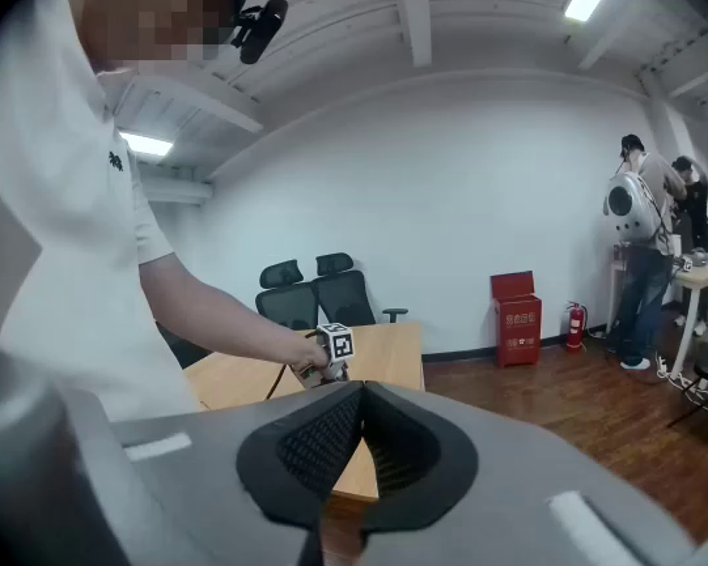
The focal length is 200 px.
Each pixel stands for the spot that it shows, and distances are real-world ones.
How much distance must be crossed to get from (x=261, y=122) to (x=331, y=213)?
3.624 feet

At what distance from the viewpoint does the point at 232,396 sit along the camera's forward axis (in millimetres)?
480

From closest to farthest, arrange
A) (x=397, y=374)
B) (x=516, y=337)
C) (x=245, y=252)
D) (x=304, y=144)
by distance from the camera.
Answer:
(x=397, y=374) < (x=516, y=337) < (x=304, y=144) < (x=245, y=252)

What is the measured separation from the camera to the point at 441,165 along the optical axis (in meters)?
1.133

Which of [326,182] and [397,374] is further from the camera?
[326,182]

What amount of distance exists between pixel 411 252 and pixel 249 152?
1759mm

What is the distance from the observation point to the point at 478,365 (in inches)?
47.92

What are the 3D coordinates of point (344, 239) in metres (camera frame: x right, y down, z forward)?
(-0.069, -0.321, 1.456)

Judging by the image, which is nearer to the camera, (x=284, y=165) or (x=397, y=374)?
(x=397, y=374)

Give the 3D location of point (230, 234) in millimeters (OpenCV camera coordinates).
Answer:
(-1241, -493, 1825)

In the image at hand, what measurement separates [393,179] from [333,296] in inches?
35.32

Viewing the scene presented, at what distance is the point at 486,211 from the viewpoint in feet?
3.609

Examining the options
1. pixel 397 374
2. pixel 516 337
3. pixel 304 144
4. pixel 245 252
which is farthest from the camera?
pixel 245 252

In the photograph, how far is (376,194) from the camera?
51.81 inches

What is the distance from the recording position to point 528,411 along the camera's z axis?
69.7cm

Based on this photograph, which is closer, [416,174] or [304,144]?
[416,174]

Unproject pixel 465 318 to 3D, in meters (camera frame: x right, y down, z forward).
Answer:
(0.798, 0.251, 1.281)

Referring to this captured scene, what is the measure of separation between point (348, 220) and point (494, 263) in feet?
3.487

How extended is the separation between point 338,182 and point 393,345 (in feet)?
4.068

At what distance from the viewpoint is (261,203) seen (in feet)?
5.380

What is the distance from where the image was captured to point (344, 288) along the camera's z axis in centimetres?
137.8

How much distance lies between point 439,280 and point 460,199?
1.857 ft

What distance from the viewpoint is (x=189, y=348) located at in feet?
3.963
